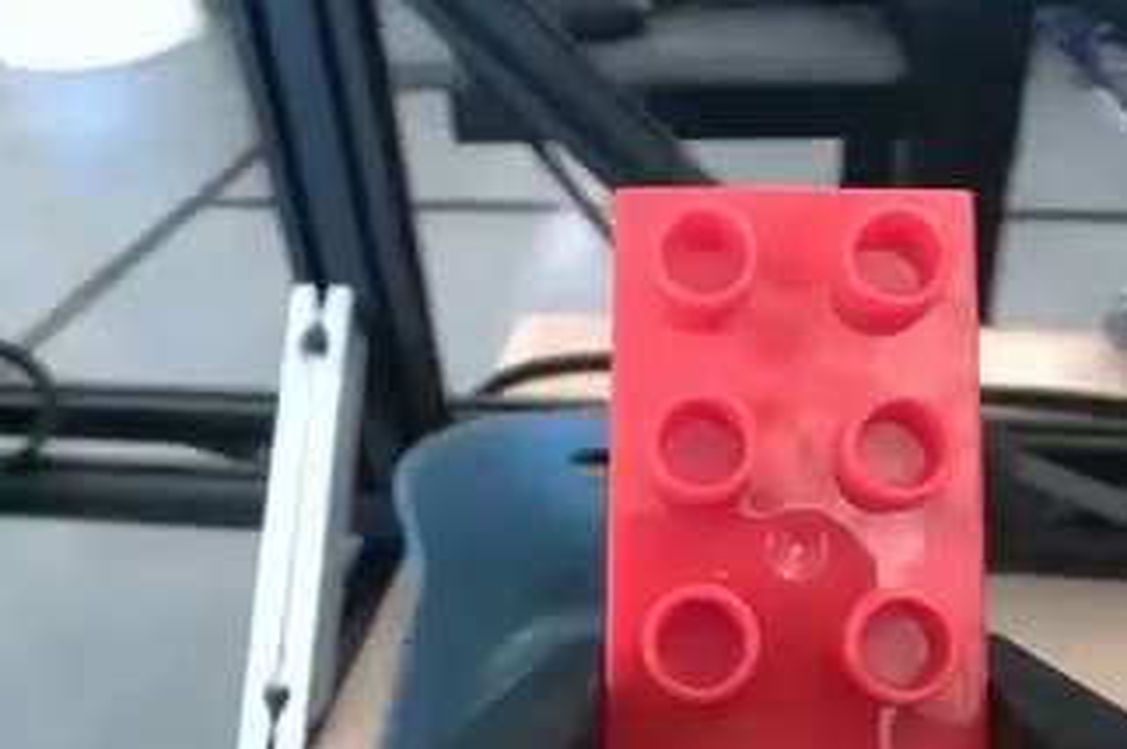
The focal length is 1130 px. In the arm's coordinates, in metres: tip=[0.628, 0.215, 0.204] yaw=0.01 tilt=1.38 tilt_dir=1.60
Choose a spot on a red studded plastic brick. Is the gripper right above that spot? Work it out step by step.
Red studded plastic brick: at (799, 589)
Going straight down, the gripper lands at: (770, 688)
Error right in the picture ≈ 0.002 m
Error up in the picture ≈ -0.004 m
Picture right, in the arm's axes = (cos(yaw), sin(yaw)) = (cos(0.01), sin(0.01)) = (1.000, 0.010)
Picture up, in the arm's axes = (-sin(yaw), cos(yaw)) = (-0.010, 1.000)
Move = error right · picture right + error up · picture up = 0.002 · (1.000, 0.010) + (-0.004) · (-0.010, 1.000) = (0.002, -0.004) m
Goal = tip + move = (0.628, 0.215) + (0.002, -0.004) = (0.630, 0.211) m
Length of the move = √(0.002² + (-0.004)²) = 0.004 m
Lined up (within 0.02 m)? 0.004 < 0.02, so yes
